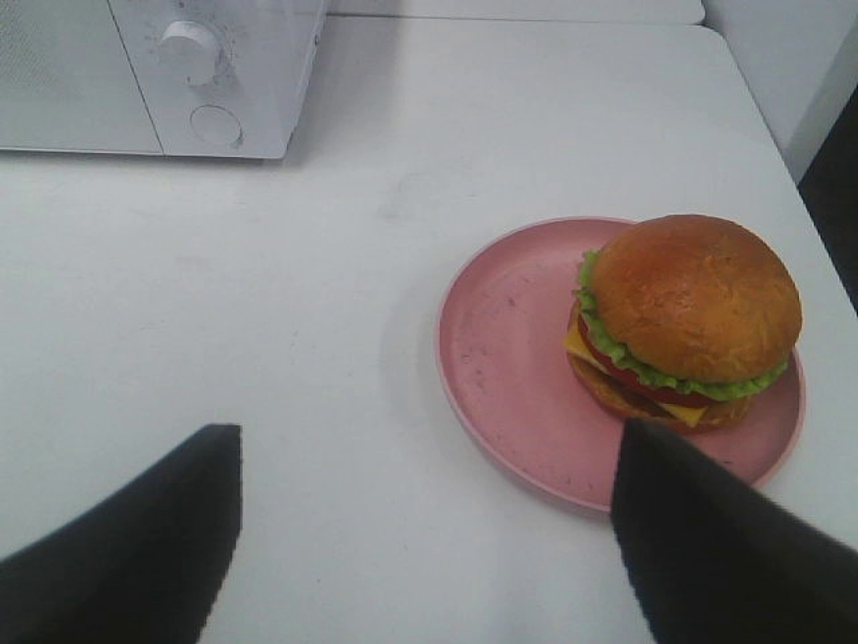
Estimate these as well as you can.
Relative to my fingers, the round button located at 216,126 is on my left.
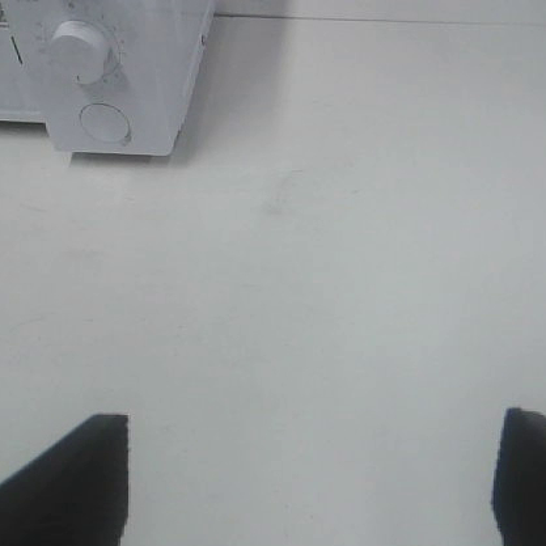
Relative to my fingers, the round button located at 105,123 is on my left.
